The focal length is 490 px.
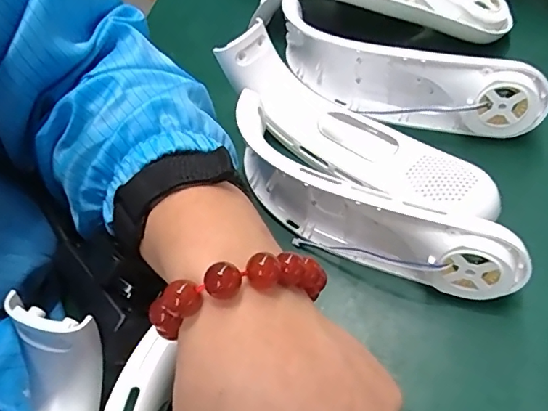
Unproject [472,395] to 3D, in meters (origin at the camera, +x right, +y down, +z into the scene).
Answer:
(0.102, 0.097, 0.239)

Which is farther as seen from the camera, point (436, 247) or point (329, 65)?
point (329, 65)

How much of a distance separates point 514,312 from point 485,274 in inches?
1.58

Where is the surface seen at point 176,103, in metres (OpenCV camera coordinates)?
(-0.049, -0.051, 0.255)

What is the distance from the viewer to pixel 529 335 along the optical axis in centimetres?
25.3

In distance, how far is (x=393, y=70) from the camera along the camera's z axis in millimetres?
328

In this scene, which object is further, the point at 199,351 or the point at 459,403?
the point at 459,403

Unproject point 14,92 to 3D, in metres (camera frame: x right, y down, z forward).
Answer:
(-0.128, -0.055, 0.252)

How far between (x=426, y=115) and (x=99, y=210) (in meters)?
0.219

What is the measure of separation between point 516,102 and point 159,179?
0.728 feet

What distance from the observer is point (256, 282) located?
0.187 m

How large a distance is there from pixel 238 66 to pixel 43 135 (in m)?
0.131

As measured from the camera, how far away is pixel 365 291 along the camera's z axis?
28.0cm

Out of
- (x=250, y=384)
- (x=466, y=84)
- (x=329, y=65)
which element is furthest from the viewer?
(x=329, y=65)

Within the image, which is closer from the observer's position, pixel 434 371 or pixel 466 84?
pixel 434 371

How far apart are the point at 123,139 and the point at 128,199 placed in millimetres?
31

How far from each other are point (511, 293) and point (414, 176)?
8.5cm

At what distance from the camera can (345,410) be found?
0.170 meters

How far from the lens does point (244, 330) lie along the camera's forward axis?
7.06 inches

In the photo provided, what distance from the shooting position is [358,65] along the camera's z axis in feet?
1.141

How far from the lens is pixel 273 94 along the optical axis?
0.339m

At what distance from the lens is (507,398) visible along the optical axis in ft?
0.772

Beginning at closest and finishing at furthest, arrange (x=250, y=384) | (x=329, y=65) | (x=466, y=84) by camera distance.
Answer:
(x=250, y=384) → (x=466, y=84) → (x=329, y=65)
